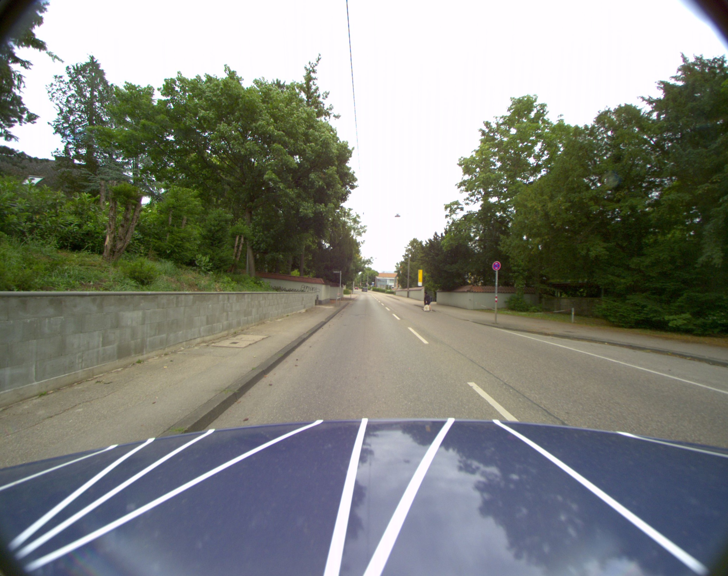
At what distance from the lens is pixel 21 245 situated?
20.0 feet

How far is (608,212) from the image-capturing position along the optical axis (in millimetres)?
11857

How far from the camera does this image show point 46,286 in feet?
15.0

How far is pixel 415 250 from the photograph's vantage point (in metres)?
58.1

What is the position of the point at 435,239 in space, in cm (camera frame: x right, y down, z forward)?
(712, -523, 2589)

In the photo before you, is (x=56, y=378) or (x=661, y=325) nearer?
(x=56, y=378)

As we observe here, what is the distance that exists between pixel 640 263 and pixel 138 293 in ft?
56.1

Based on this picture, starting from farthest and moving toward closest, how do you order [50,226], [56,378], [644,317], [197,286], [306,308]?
[306,308]
[644,317]
[197,286]
[50,226]
[56,378]

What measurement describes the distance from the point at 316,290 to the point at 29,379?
19218mm

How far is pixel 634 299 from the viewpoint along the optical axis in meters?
10.7

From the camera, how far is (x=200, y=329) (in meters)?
6.06

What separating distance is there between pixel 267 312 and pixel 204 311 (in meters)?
4.10

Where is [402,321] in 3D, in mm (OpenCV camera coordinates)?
(1889, 1522, 12898)

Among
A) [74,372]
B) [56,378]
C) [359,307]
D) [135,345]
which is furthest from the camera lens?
[359,307]

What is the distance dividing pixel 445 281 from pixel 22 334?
24.8 m

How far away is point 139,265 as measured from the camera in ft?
24.5

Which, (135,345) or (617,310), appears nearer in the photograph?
(135,345)

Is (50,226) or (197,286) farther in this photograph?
(197,286)

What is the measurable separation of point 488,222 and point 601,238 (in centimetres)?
1047

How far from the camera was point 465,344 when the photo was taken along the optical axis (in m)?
7.44

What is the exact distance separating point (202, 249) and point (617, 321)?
18.7 metres

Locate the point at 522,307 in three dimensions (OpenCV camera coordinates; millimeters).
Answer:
(12068, 1266, 19653)

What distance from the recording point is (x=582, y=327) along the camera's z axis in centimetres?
1170
